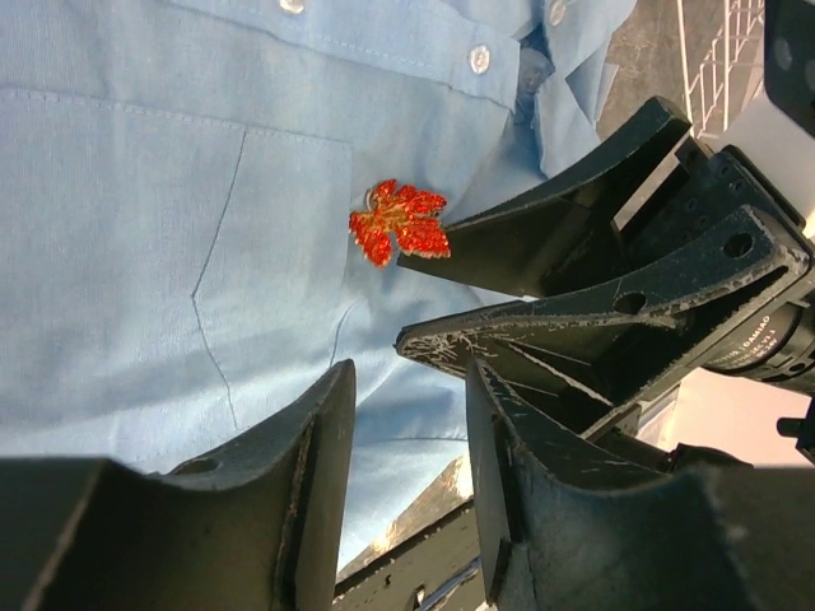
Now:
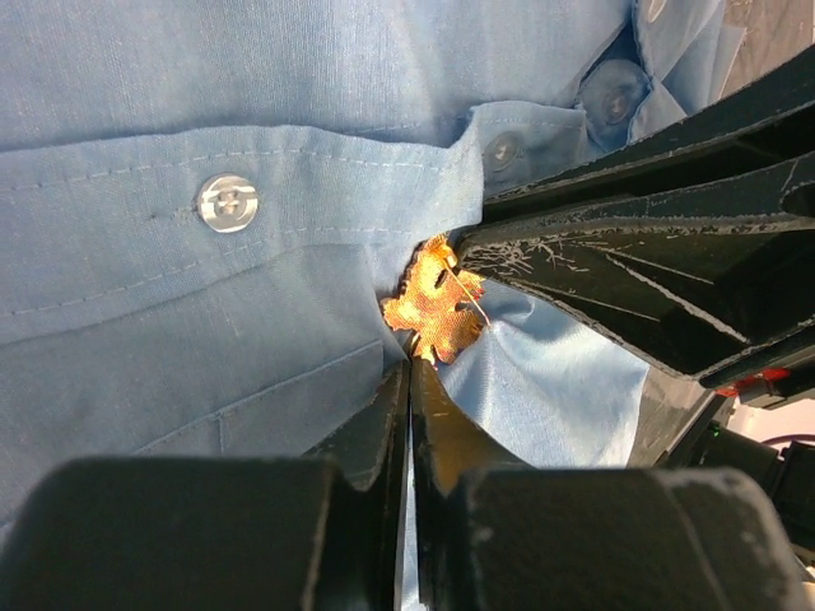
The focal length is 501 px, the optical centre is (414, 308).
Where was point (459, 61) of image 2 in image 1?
out of view
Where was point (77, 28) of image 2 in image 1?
out of view
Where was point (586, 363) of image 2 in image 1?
hidden
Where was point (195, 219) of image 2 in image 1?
out of view
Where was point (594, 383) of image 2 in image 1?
hidden
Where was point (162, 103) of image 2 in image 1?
out of view
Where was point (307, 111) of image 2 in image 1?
out of view
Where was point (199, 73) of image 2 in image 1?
out of view
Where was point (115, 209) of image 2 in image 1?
out of view
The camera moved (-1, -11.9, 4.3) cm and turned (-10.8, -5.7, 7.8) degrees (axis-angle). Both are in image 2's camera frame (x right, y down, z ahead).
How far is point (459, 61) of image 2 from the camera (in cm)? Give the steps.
In image 1: out of view, so can't triangulate
Depth ≈ 12.0 cm
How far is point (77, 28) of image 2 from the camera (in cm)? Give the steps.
In image 1: out of view, so can't triangulate
Depth ≈ 7.2 cm
